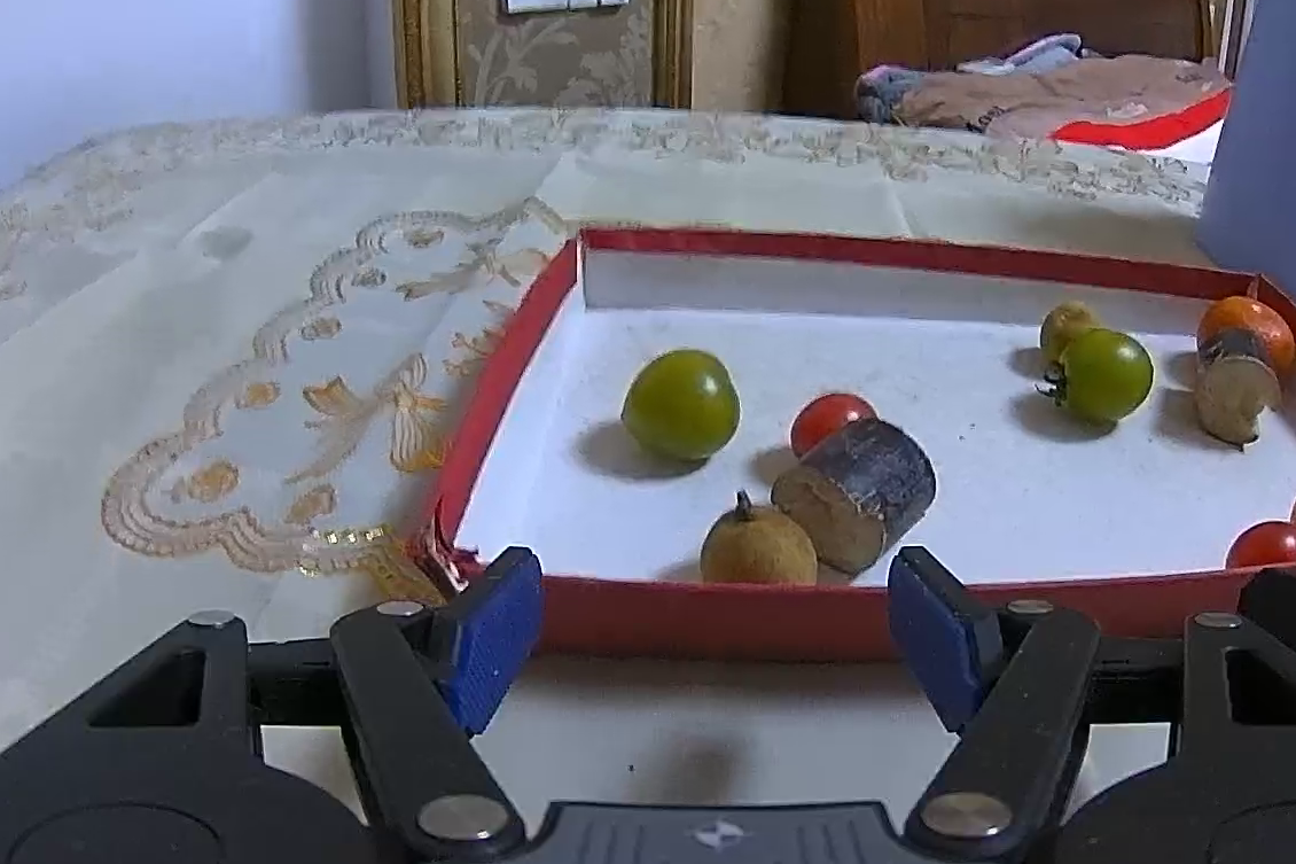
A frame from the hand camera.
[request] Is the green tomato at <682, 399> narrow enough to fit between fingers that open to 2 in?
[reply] Yes.
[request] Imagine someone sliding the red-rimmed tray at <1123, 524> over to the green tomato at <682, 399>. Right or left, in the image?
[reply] left
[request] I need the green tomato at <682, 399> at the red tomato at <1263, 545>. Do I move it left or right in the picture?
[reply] right
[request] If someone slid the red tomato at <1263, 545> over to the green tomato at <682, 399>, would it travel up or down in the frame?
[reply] up
